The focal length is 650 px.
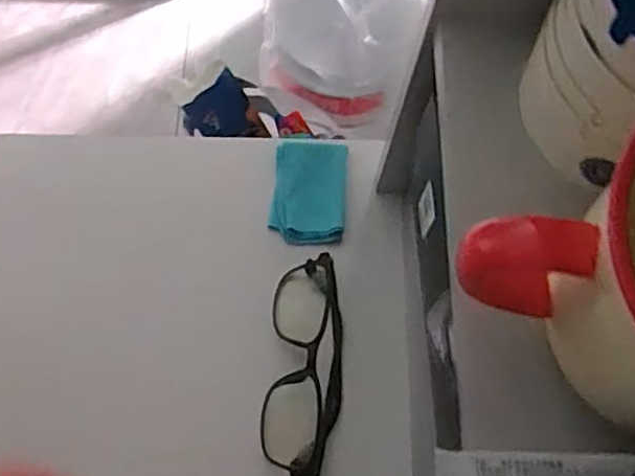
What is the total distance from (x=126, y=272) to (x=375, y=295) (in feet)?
0.556

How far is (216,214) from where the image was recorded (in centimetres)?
44.3

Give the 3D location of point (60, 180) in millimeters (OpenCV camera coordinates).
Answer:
(-177, -39, 434)

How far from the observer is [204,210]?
0.443m

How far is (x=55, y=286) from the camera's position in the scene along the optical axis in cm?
42.7

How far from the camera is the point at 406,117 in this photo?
0.334 meters

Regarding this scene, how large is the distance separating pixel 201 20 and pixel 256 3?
5.19 inches

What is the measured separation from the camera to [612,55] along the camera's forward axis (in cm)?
18.7

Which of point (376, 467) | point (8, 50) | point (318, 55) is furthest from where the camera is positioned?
point (8, 50)

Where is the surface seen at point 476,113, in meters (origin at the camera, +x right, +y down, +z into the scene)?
(0.071, -0.056, 0.293)

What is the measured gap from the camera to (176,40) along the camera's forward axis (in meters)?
1.434

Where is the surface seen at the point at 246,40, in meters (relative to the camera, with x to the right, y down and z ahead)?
(-0.153, -0.425, 1.373)

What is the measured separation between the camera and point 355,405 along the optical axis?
1.305 feet

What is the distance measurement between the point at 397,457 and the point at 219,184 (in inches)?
8.27

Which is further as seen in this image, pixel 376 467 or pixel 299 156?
pixel 299 156

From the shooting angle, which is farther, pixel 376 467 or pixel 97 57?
pixel 97 57

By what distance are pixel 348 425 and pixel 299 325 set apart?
0.068 m

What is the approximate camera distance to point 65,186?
0.434m

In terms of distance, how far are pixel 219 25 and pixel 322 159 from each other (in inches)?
43.17

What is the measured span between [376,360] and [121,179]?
211 millimetres

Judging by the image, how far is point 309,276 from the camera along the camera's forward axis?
424 mm

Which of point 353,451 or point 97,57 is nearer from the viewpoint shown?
point 353,451

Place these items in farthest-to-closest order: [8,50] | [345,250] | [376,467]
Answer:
[8,50] > [345,250] > [376,467]
